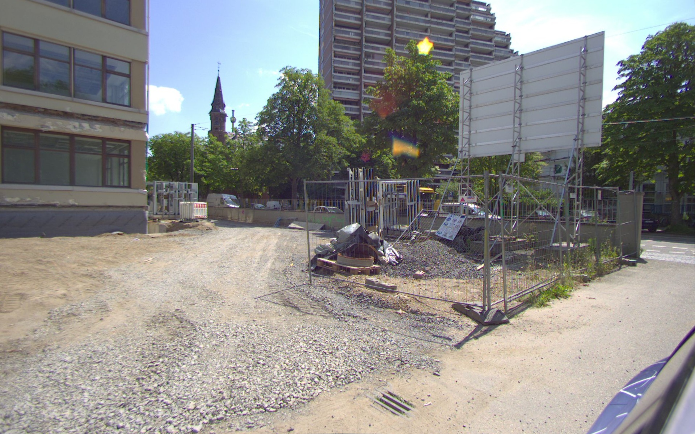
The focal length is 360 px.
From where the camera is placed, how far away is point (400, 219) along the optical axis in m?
15.7

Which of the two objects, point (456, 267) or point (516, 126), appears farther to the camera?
point (516, 126)

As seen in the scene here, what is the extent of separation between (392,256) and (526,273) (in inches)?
117

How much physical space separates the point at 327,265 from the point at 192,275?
9.66 ft

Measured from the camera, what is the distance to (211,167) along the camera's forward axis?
37.5 m

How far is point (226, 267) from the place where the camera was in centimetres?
864

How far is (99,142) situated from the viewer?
19492mm

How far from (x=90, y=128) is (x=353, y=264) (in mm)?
17767

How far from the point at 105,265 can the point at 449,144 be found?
16226mm

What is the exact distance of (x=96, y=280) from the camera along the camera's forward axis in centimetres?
708

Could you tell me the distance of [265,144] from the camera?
2885cm

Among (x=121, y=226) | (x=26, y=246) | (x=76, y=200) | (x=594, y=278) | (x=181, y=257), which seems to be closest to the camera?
(x=594, y=278)

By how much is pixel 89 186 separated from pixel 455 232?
59.6 ft

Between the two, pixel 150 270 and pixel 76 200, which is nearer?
pixel 150 270

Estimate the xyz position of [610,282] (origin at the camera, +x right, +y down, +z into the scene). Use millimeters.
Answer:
(5348, 1335, 7178)

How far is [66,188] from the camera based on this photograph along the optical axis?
58.0ft

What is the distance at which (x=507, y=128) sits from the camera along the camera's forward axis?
13560mm

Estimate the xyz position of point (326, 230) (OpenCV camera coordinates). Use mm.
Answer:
(-1000, 1006, 21601)

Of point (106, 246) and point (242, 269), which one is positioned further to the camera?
point (106, 246)

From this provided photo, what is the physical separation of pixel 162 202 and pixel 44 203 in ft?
21.0

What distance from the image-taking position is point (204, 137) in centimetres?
5354

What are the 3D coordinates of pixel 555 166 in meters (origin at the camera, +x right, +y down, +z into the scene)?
(26.41, -5.55, 44.75)

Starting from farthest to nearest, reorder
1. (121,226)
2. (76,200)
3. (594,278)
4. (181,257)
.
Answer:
(121,226), (76,200), (181,257), (594,278)
